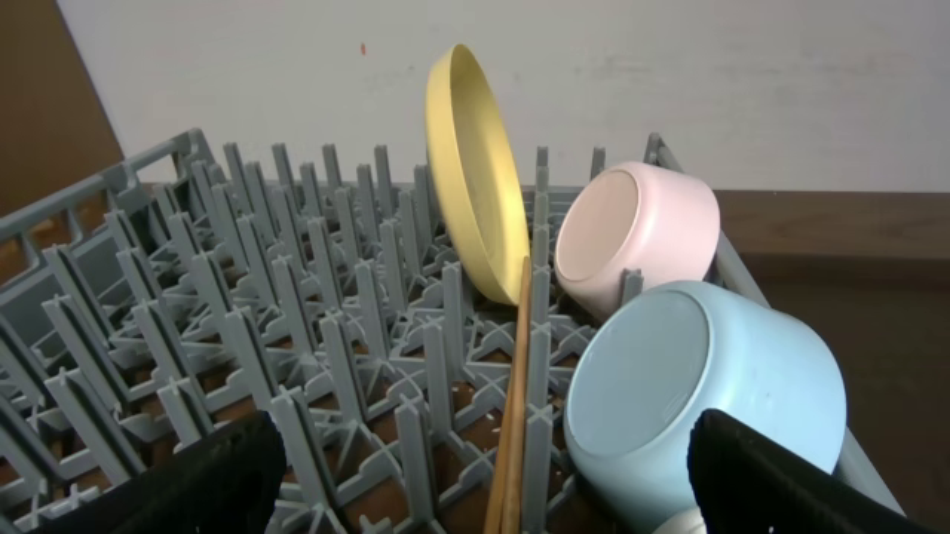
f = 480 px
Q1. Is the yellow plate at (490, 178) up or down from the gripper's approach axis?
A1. down

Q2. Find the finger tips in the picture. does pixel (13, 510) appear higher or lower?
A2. lower

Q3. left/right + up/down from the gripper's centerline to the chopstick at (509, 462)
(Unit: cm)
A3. right 1 and down 10

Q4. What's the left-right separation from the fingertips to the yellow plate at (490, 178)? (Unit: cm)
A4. right 1

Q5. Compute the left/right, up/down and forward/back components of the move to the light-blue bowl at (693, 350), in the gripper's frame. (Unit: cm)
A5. right 8, down 4 and forward 8

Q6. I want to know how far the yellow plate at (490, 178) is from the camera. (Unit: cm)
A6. 40

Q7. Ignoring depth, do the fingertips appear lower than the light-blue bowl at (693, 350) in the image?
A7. yes

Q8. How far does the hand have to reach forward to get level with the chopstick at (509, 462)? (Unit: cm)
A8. 9

